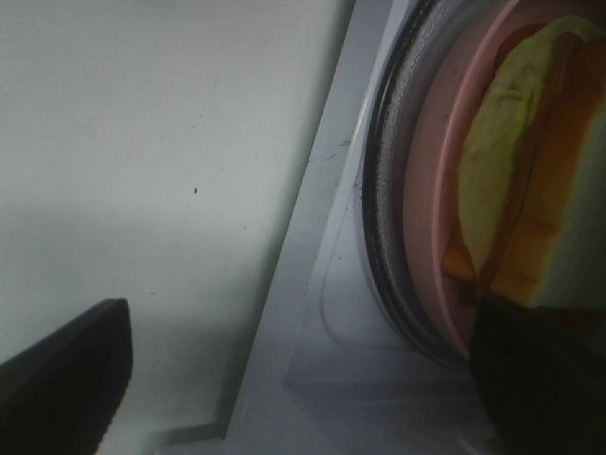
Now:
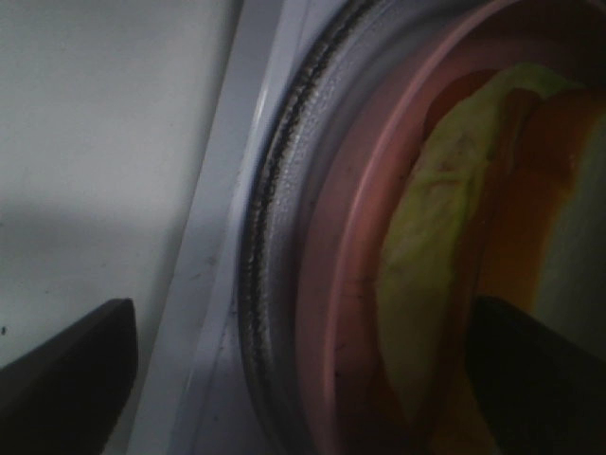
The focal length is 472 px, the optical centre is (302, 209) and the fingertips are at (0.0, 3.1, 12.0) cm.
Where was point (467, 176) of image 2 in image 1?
[527, 94]
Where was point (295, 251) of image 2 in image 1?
[403, 152]
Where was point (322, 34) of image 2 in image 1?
out of view
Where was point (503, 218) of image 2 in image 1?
[554, 125]
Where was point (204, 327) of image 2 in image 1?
[335, 198]
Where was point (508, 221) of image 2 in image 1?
[558, 127]
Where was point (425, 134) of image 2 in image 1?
[498, 63]
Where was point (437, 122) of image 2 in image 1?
[509, 53]
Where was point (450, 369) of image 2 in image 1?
[510, 235]
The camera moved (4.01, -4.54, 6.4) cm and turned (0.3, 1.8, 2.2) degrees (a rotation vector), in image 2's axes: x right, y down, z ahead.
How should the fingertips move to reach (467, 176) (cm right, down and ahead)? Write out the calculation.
Same point in image 1: (527, 94)
Lens distortion: small
With the camera's turn undone = (527, 94) rotated by (-0.3, -1.8, -2.2) degrees = (504, 90)
Parallax in y = 90 − 176 = -86 px
Pixels from centre = 90 − 209 = -119 px
Depth = (focal length × move down − pixels from centre × move ahead) ÷ parallax = (472 × (-4.54) − (-119) × 6.4) ÷ (-86) = (-2142.88 − (-761.6)) ÷ (-86) = -1381.28 ÷ (-86) = 16.1 cm
Right of the camera = (x − centre x) × depth ÷ focal length = (467 − 302) × 16.1 ÷ 472 = 5.6 cm
Down from the camera = (y − centre y) × depth ÷ focal length = (176 − 209) × 16.1 ÷ 472 = -1.1 cm
From the fingertips = (right, down, depth) − fingertips = (5.6, -1.1, 16.1) − (0.0, 3.1, 12.0) = (5.6, -4.2, 4.1) cm
Between the fingers? no
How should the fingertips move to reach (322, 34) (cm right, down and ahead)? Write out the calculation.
Same point in image 1: out of view, so can't triangulate
Depth ≈ 14.9 cm
Right of the camera = (x − centre x) × depth ÷ focal length = (322 − 302) × 14.9 ÷ 472 = 0.6 cm
Down from the camera = (y − centre y) × depth ÷ focal length = (34 − 209) × 14.9 ÷ 472 = -5.5 cm
From the fingertips = (right, down, depth) − fingertips = (0.6, -5.5, 14.9) − (0.0, 3.1, 12.0) = (0.6, -8.6, 2.9) cm
Between the fingers? no
